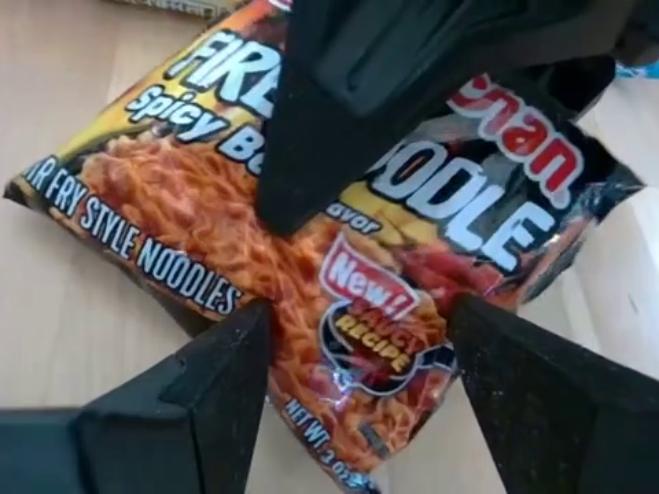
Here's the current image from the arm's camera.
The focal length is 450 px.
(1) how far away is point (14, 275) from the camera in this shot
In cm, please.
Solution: 12cm.
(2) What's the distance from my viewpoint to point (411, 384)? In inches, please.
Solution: 4in.
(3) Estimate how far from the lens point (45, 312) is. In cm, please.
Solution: 12cm.
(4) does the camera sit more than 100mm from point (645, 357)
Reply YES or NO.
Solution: YES.
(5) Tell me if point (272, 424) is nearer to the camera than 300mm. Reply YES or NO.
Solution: YES.
